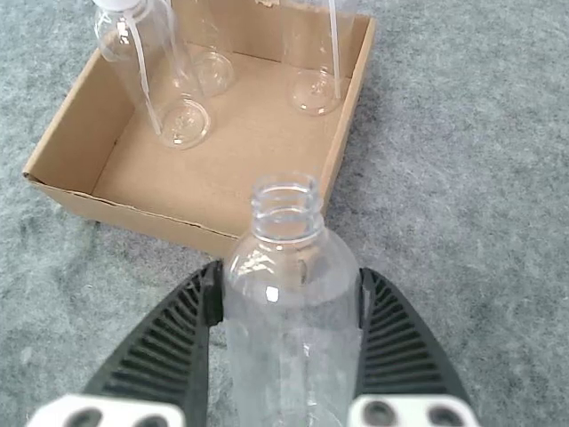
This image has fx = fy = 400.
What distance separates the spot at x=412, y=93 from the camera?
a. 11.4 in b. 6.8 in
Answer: a
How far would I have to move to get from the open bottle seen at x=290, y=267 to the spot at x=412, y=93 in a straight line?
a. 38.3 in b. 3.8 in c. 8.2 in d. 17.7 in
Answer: c
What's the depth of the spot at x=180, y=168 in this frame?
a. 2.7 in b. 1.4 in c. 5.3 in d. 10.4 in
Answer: d
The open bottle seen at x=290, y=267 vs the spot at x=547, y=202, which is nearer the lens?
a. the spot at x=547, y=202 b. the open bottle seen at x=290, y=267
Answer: b
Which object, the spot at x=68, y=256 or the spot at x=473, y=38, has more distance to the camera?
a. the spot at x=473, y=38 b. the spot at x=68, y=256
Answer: a
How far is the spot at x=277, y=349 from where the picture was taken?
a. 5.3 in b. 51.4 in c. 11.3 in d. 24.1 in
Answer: a
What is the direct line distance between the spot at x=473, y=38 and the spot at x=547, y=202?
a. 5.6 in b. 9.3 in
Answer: a
